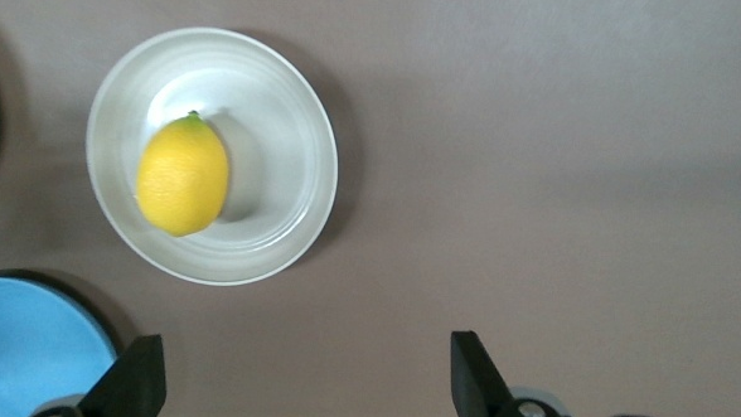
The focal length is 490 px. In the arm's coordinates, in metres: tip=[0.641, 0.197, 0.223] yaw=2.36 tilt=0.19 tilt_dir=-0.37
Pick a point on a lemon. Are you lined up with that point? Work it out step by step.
Lemon: pixel (182, 178)
Spot straight below the gripper: (372, 185)
Error right in the image ~ -0.123 m
Error up in the image ~ 0.017 m
Image right, in the arm's axes = (cos(yaw), sin(yaw)) = (cos(2.36), sin(2.36)) = (-0.710, 0.704)
Image up, in the arm's axes = (-sin(yaw), cos(yaw)) = (-0.704, -0.710)
Move = error right * image right + error up * image up = -0.123 * (-0.710, 0.704) + 0.017 * (-0.704, -0.710) = (0.075, -0.099) m
Goal = tip + move = (0.641, 0.197) + (0.075, -0.099) = (0.716, 0.098) m
Distance to move = sqrt(0.075**2 + (-0.099)**2) = 0.124 m
Lined up (within 0.02 m)? 0.124 >= 0.02, so no
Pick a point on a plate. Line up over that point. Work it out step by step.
Plate: pixel (213, 72)
Spot straight below the gripper: (372, 185)
Error right in the image ~ -0.121 m
Error up in the image ~ 0.087 m
Image right, in the arm's axes = (cos(yaw), sin(yaw)) = (cos(2.36), sin(2.36)) = (-0.710, 0.704)
Image up, in the arm's axes = (-sin(yaw), cos(yaw)) = (-0.704, -0.710)
Move = error right * image right + error up * image up = -0.121 * (-0.710, 0.704) + 0.087 * (-0.704, -0.710) = (0.025, -0.147) m
Goal = tip + move = (0.641, 0.197) + (0.025, -0.147) = (0.666, 0.050) m
Distance to move = sqrt(0.025**2 + (-0.147)**2) = 0.149 m
Lined up to begin with (within 0.02 m)? 0.149 >= 0.02, so no
